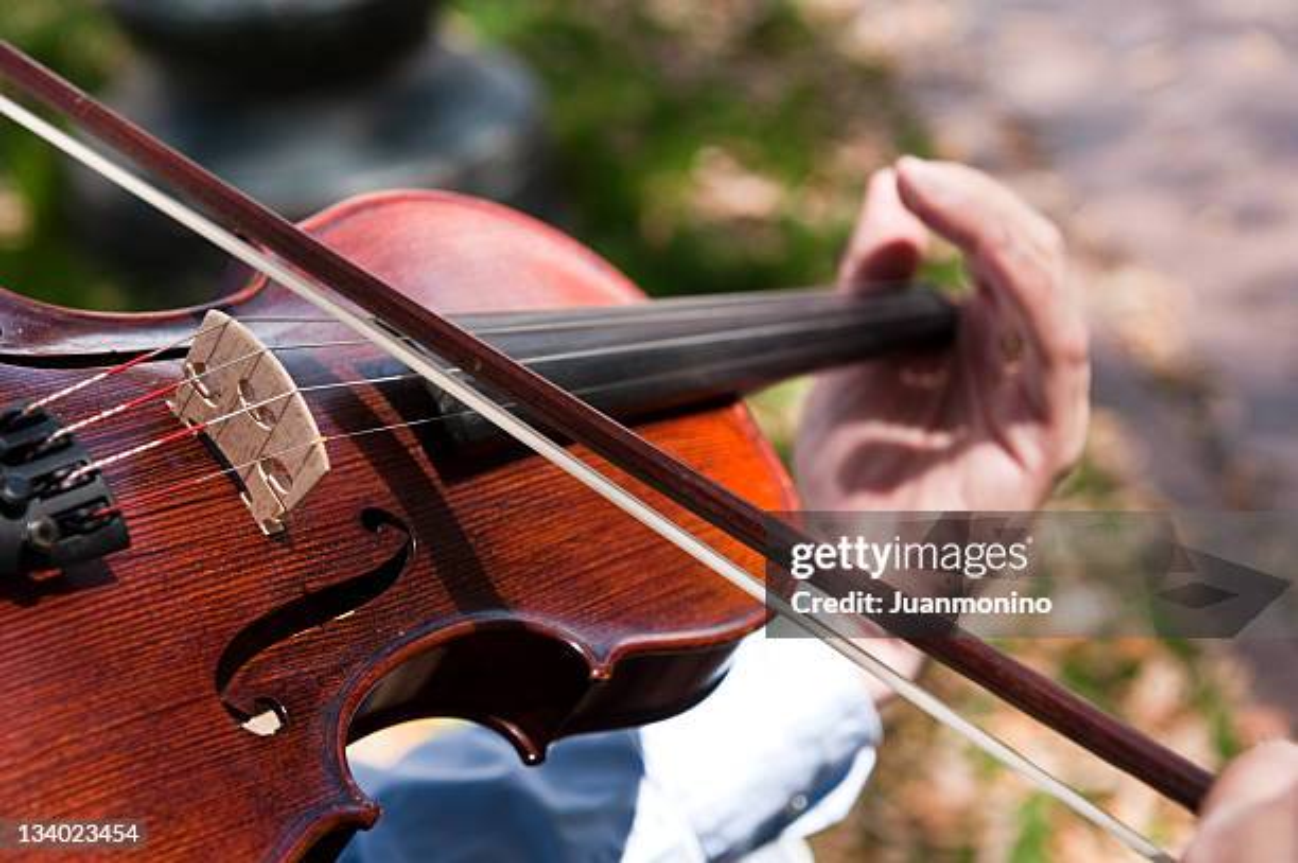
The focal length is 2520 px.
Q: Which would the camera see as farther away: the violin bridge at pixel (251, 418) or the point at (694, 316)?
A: the point at (694, 316)
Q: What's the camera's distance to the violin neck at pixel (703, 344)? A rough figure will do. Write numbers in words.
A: five hundred eighty-six millimetres
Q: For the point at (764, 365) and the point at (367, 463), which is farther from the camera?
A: the point at (764, 365)
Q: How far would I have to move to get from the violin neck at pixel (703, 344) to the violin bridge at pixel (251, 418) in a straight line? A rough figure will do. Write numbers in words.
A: one hundred thirty-five millimetres
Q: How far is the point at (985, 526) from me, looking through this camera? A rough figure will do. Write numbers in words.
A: six hundred ten millimetres
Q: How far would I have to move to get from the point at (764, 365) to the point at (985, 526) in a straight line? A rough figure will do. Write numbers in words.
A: sixty-seven millimetres
